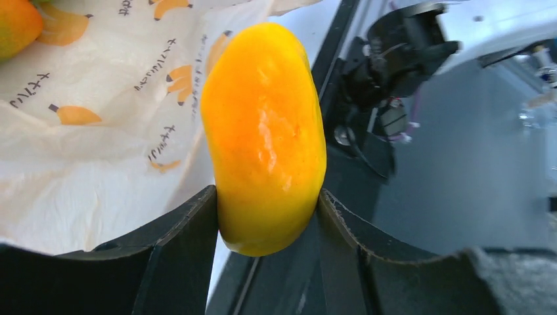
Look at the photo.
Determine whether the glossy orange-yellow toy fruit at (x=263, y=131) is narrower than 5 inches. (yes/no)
Yes.
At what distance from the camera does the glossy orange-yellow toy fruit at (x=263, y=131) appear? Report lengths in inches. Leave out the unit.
4.9
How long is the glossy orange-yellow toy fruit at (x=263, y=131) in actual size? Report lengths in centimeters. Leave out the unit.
10.7
